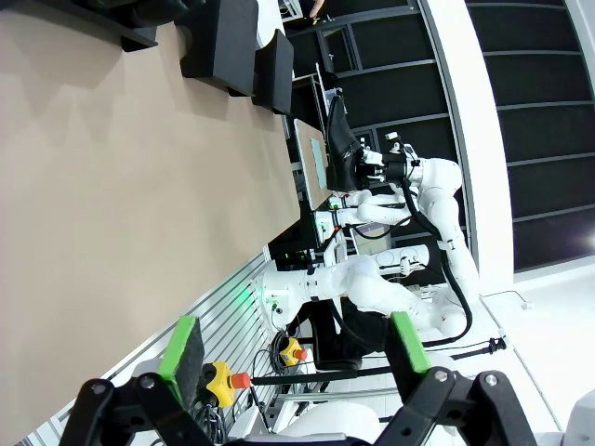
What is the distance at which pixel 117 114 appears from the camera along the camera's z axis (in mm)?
375

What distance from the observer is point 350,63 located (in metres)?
4.278

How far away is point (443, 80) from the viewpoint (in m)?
3.840

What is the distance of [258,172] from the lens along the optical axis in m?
0.896

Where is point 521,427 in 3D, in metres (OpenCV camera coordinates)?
(0.073, 0.065, 0.078)

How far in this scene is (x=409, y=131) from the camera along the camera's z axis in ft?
13.846

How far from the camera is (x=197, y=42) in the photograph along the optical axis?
53.9 centimetres

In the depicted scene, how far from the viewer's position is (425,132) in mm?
4147

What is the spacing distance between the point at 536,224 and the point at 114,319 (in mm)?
4714

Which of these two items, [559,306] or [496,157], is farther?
[496,157]

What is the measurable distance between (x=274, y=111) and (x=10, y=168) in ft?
3.099

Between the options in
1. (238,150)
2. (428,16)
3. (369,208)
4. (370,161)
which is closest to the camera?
(238,150)

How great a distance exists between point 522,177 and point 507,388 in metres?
4.524

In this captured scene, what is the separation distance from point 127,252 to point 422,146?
4.407 m

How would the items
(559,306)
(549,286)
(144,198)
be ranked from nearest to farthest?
(144,198)
(559,306)
(549,286)

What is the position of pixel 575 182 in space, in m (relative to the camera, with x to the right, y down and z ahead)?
(3.699, -0.605, 3.364)

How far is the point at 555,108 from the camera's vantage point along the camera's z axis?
326.6 centimetres

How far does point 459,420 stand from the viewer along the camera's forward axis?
0.102 m

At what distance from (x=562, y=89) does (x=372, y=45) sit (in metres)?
2.733

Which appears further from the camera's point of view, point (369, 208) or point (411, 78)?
point (411, 78)

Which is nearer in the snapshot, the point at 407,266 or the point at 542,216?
the point at 407,266

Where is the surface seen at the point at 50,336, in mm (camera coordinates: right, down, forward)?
(-224, 99, 237)

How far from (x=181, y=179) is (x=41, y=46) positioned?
0.307 metres
